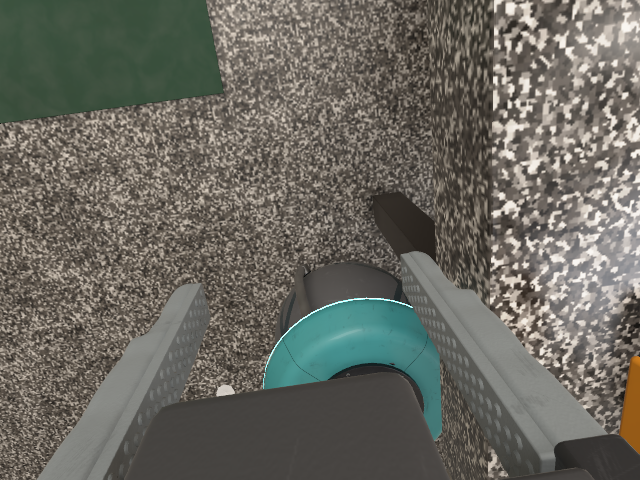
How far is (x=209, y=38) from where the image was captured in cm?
84.5

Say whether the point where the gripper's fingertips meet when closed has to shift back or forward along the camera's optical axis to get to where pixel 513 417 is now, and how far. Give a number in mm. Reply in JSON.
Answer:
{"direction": "back", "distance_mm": 87}

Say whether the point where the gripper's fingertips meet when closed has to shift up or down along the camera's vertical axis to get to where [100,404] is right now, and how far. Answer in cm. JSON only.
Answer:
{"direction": "down", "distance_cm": 2.1}

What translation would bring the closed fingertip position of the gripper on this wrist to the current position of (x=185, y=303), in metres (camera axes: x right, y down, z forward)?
(-0.042, 0.004, -0.020)

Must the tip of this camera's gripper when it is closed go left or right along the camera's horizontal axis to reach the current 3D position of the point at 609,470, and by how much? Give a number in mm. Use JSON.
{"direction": "right", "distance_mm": 53}

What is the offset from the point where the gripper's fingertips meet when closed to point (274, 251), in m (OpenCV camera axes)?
(-0.108, 0.010, 0.848)

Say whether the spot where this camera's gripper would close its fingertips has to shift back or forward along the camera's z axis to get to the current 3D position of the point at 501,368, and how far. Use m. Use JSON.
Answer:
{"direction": "back", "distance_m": 0.075}

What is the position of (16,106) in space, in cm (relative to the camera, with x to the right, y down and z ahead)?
(-65.0, -28.6, 86.5)

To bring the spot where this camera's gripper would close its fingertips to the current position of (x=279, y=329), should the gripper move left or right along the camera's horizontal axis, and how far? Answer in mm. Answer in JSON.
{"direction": "left", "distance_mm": 79}

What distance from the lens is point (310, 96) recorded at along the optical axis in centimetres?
90.0

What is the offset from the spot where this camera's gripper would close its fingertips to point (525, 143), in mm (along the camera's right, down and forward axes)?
(117, -71, 49)

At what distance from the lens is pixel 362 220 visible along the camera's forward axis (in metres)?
1.003

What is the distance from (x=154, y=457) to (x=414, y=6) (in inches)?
38.85

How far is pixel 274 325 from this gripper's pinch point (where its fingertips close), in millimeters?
949

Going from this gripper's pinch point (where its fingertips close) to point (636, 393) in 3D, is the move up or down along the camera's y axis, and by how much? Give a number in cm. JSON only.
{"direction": "down", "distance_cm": 6.4}

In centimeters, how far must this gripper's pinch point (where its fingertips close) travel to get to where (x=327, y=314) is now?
52.6

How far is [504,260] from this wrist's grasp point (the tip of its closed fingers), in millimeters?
136

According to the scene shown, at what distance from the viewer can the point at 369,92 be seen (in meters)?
0.905

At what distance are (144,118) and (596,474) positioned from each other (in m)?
0.985

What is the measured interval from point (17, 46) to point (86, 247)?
446mm
